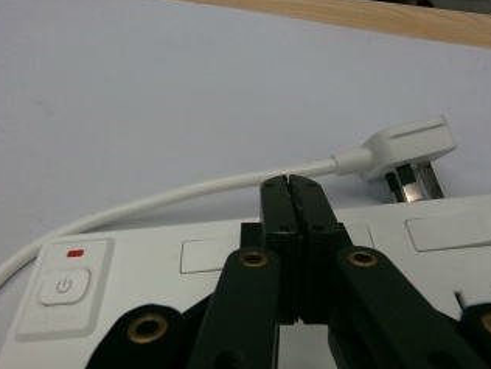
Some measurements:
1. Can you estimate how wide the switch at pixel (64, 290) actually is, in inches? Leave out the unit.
0.7
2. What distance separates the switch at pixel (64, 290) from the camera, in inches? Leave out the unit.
4.9
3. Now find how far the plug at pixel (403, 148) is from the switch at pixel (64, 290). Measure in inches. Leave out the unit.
5.8
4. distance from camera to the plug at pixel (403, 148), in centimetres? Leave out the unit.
14.5
